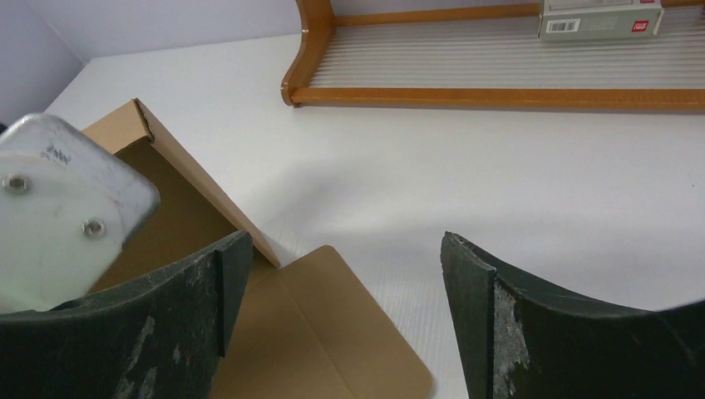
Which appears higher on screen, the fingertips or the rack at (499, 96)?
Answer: the rack at (499, 96)
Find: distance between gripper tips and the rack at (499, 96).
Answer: 12.6 inches
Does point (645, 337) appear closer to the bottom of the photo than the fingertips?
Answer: yes
